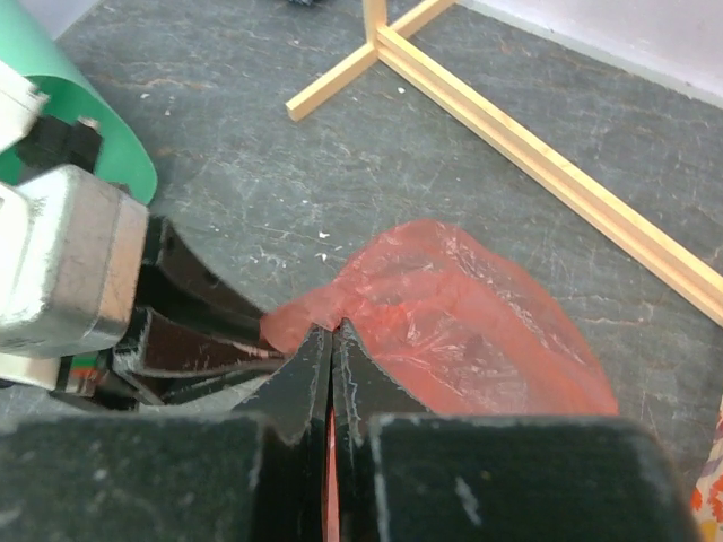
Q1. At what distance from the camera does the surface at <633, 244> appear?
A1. ~18.2 in

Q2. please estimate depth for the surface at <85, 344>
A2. ~5.0 in

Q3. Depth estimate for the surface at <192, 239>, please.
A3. ~20.6 in

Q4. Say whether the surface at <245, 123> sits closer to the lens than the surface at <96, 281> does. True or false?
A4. False

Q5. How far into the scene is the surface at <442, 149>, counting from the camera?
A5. ~21.2 in

